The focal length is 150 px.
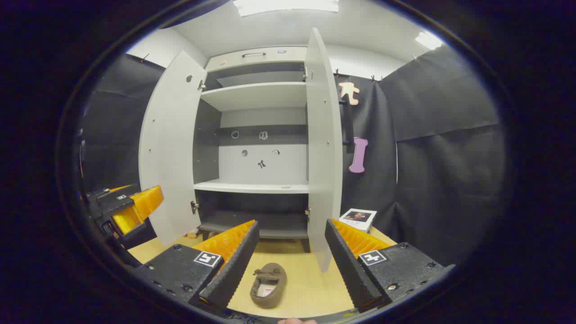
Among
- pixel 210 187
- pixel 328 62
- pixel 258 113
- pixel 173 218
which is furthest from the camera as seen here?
pixel 258 113

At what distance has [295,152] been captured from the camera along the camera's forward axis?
0.76 metres

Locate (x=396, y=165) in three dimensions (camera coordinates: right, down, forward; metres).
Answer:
(0.872, -0.001, 0.926)

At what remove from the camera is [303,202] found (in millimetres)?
745

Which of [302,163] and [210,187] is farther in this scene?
[302,163]

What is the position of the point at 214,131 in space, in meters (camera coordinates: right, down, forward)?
(-0.402, -0.208, 0.686)

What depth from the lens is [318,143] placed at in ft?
1.10

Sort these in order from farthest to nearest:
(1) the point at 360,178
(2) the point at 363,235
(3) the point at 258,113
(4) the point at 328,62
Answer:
1. (1) the point at 360,178
2. (3) the point at 258,113
3. (4) the point at 328,62
4. (2) the point at 363,235

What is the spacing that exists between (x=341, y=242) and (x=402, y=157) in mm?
1133

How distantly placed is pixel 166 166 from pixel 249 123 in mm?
523

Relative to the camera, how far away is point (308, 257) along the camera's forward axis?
453 millimetres

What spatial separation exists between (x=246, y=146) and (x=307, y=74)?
0.52 metres

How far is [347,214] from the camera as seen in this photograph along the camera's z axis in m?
0.68

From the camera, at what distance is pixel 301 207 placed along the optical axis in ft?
2.45

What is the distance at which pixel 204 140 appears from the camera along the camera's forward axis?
58.8cm

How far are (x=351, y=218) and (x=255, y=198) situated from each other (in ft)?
1.69

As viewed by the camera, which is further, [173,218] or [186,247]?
[173,218]

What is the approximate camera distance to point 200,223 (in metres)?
0.48

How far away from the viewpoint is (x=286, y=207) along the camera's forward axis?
750 mm

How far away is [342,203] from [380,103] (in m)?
0.98

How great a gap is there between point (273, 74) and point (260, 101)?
18.0 centimetres

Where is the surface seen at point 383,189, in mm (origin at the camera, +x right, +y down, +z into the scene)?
(755, 215, 959)

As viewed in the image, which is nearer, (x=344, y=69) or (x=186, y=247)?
(x=186, y=247)
